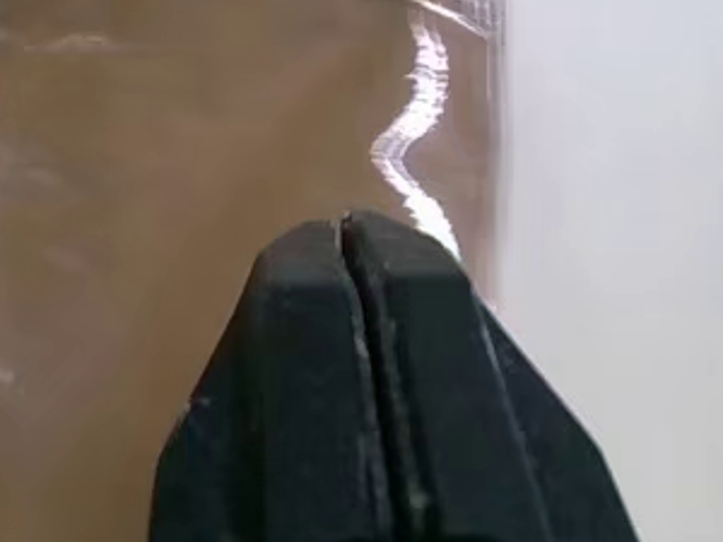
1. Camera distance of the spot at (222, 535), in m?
about 0.061 metres
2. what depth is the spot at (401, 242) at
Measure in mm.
about 81 millimetres
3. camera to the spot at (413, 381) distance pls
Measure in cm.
about 6.8 centimetres
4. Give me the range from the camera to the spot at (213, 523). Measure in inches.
about 2.4 inches
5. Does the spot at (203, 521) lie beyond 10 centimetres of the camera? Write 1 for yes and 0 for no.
0
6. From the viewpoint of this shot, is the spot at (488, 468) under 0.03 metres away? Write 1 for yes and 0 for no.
0
